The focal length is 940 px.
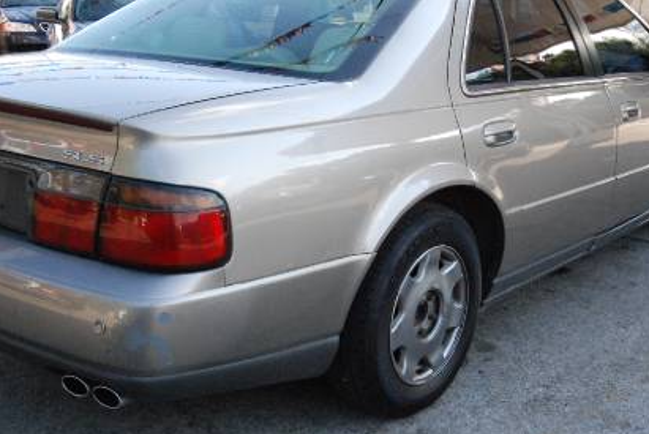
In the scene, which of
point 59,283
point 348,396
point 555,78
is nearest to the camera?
point 59,283

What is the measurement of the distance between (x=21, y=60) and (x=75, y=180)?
110cm

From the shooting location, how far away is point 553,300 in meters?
4.54

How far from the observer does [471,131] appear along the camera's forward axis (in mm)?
3328

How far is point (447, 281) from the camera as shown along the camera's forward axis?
11.0 ft

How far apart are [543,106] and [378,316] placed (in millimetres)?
1244

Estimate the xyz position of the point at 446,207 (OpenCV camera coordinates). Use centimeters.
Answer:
(43, -3, 334)

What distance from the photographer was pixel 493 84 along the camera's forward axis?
3.52m

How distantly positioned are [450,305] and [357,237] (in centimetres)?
67

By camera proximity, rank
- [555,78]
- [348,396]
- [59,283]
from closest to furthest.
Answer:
[59,283] < [348,396] < [555,78]

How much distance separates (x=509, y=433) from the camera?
3.23m

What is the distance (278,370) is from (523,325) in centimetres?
173

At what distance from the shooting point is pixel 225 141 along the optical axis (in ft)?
8.40

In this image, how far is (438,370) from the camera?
11.1 feet

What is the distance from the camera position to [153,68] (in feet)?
10.5

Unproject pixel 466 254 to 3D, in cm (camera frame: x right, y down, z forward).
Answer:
(51, 14, 338)

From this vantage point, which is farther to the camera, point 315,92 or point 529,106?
point 529,106

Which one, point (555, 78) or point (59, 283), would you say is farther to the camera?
point (555, 78)

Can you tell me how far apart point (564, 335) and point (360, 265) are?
1.57 m

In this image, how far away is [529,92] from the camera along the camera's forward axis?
368 centimetres

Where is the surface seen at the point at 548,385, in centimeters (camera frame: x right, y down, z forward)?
(85, 64, 361)

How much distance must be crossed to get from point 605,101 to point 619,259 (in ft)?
4.36

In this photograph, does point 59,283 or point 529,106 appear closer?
point 59,283
